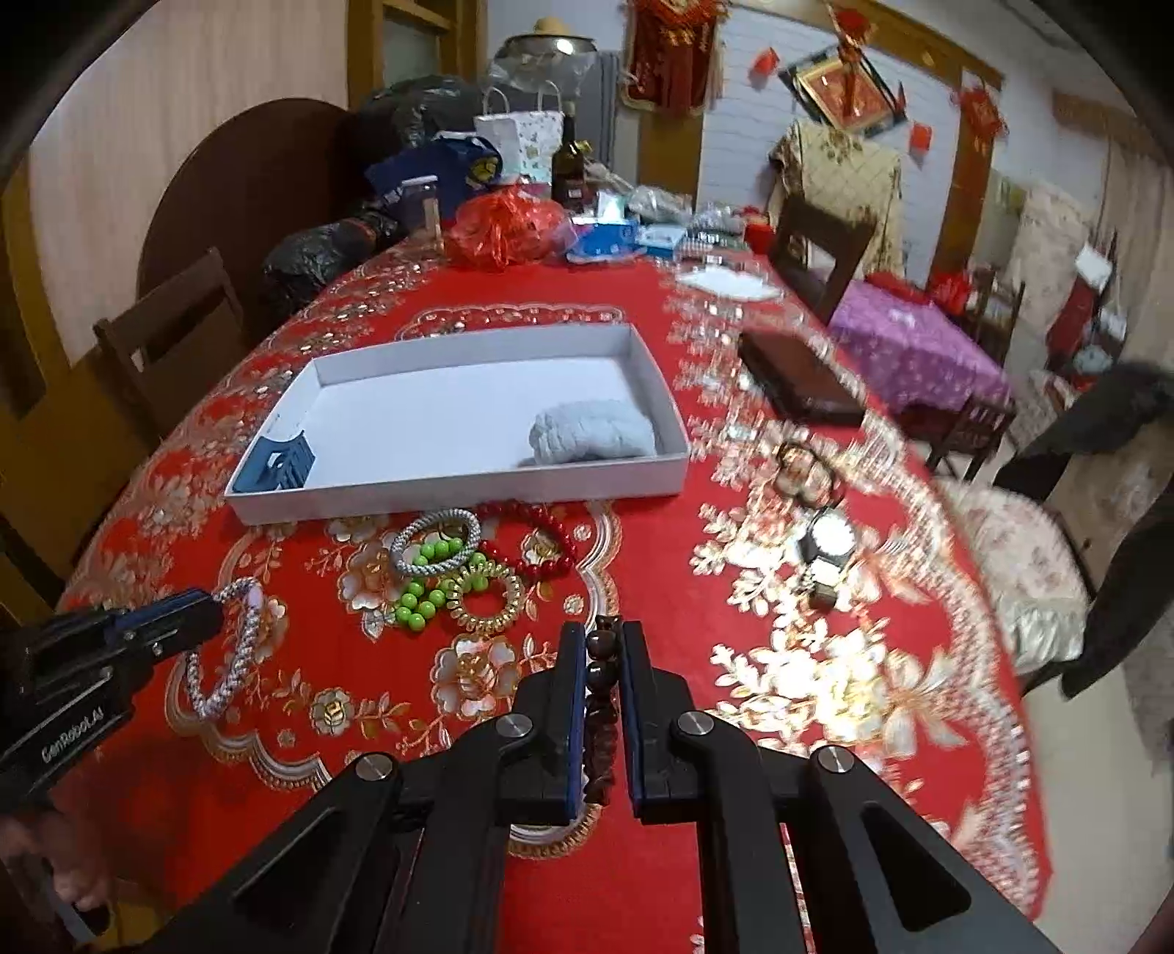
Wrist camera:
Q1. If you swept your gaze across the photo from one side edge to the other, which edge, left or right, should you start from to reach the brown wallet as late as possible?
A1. Left

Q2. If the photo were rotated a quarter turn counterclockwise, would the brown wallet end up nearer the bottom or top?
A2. Top

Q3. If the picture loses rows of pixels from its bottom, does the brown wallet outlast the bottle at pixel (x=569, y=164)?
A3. No

